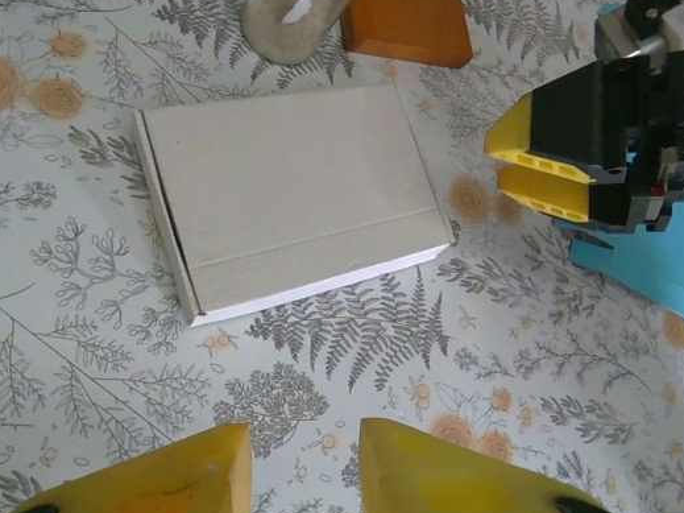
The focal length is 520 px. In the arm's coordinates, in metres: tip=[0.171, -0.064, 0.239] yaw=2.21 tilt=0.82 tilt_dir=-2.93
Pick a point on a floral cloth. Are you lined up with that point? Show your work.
Floral cloth: pixel (36, 359)
Going straight down, the gripper lands at: (146, 419)
Error right in the picture ≈ -0.061 m
Error up in the picture ≈ 0.033 m
Picture right, in the arm's axes = (cos(yaw), sin(yaw)) = (cos(2.21), sin(2.21)) = (-0.597, 0.803)
Picture up, in the arm's axes = (-sin(yaw), cos(yaw)) = (-0.803, -0.597)
Move = error right × picture right + error up × picture up = -0.061 × (-0.597, 0.803) + 0.033 × (-0.803, -0.597) = (0.010, -0.069) m
Goal = tip + move = (0.171, -0.064) + (0.010, -0.069) = (0.181, -0.133) m
Length of the move = √(0.010² + (-0.069)²) = 0.070 m
Lined up (within 0.02 m)? 0.070 ≥ 0.02, so no
